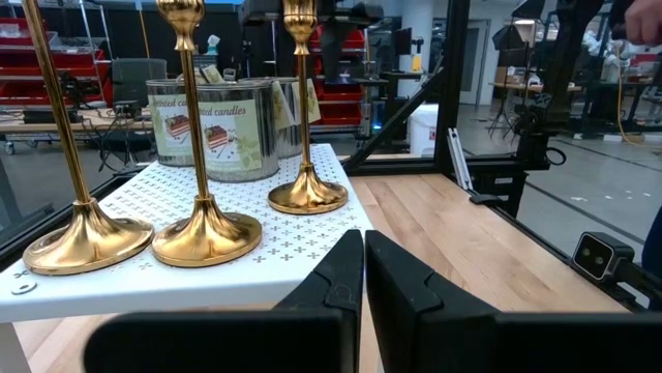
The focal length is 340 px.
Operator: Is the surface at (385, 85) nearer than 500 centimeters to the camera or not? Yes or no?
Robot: yes
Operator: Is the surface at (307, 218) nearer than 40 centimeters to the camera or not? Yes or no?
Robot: yes
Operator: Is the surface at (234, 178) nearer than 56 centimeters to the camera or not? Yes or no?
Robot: yes
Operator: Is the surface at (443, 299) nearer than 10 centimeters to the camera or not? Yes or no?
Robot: yes
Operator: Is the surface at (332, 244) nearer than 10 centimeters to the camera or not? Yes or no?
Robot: no
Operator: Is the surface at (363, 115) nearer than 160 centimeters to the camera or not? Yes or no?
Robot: no
